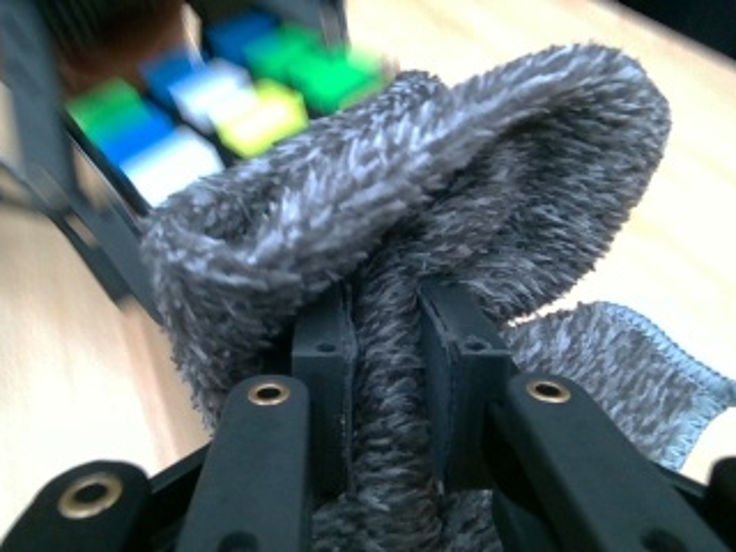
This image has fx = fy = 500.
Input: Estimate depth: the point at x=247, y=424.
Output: 63mm.
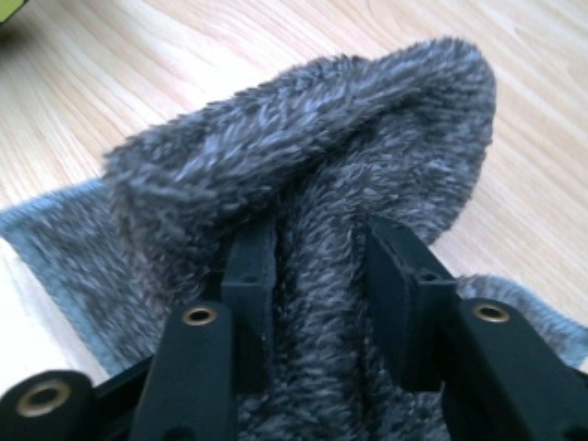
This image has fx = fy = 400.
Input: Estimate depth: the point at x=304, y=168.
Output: 101mm.
